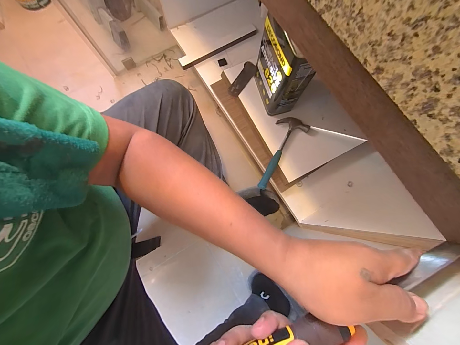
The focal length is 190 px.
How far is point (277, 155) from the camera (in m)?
0.587
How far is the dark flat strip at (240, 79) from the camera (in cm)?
66.4
